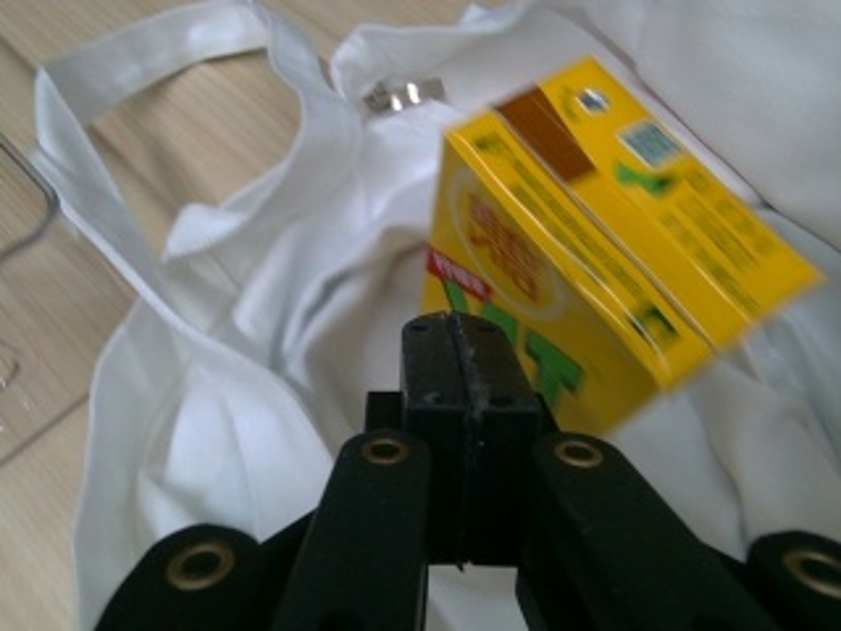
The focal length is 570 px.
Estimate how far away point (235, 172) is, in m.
0.242
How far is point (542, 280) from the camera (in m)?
0.106
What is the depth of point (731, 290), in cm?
9.6
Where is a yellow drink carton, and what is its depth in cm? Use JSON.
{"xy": [603, 248], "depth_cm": 10.0}
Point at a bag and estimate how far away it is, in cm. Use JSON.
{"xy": [795, 440], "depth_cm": 17.3}
